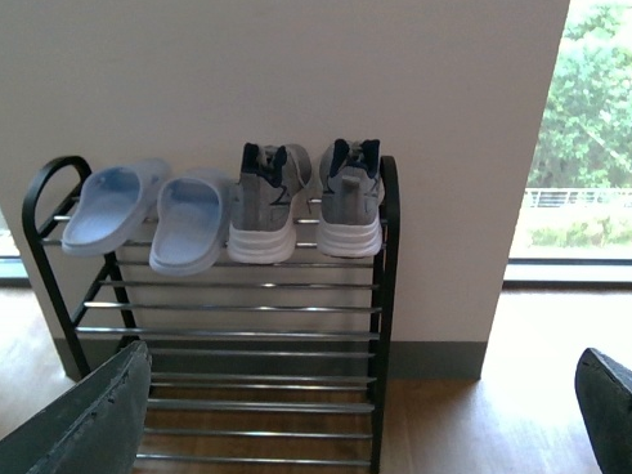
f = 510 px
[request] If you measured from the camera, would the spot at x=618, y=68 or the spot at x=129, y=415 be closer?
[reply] the spot at x=129, y=415
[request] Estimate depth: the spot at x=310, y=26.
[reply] around 65.2 cm
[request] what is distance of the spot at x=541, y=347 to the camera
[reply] around 114.5 cm
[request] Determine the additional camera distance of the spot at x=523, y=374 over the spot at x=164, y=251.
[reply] around 46.5 cm
